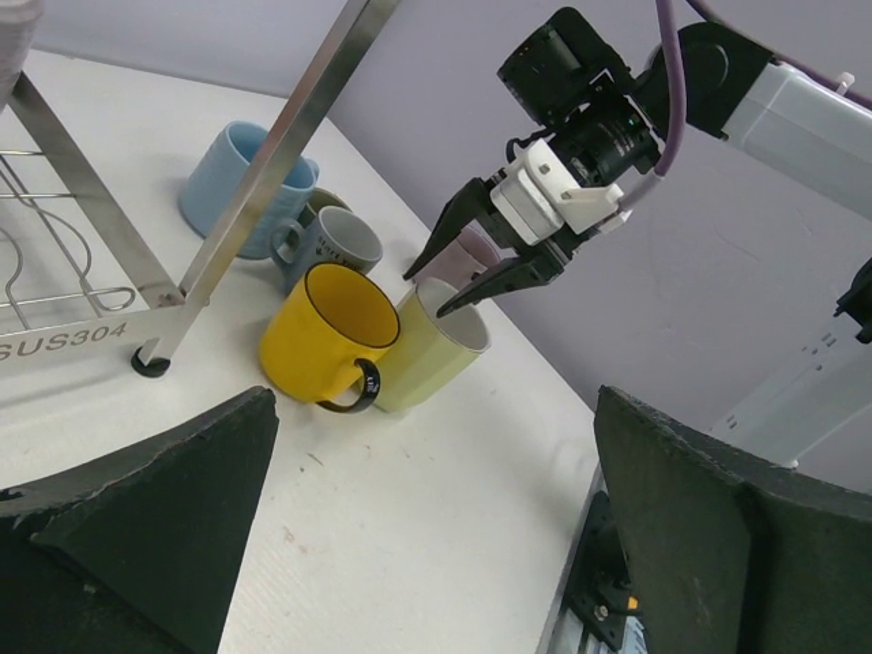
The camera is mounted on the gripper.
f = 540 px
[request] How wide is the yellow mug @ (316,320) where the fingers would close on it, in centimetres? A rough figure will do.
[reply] 9 centimetres
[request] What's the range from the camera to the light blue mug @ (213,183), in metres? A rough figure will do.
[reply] 0.46 metres
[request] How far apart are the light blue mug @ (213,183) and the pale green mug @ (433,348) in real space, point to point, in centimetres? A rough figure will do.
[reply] 24 centimetres
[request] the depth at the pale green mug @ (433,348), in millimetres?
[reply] 434 millimetres
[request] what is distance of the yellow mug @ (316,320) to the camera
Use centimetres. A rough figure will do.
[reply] 38 centimetres
